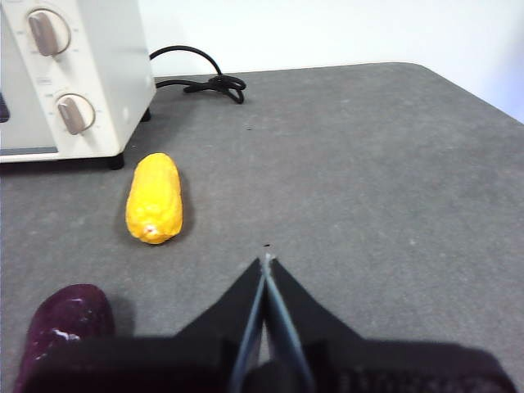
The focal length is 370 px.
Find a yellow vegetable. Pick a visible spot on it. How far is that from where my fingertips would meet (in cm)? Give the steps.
Where the fingertips would meet: at (268, 266), depth ~ 13.4 cm
Yellow vegetable: at (153, 209), depth ~ 29.8 cm
Forward = object depth - fingertip depth = 29.8 - 13.4 = 16.4 cm
Right of the fingertips ~ -9.3 cm
Down from the fingertips ~ -1.5 cm
Distance = sqrt(forward**2 + right**2 + down**2) = sqrt(16.4**2 + (-9.3)**2 + (-1.5)**2) = 18.9 cm
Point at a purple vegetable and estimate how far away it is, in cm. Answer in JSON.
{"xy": [77, 313], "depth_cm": 20.9}
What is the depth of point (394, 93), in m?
0.62
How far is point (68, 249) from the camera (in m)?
0.32
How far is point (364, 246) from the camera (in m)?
0.31
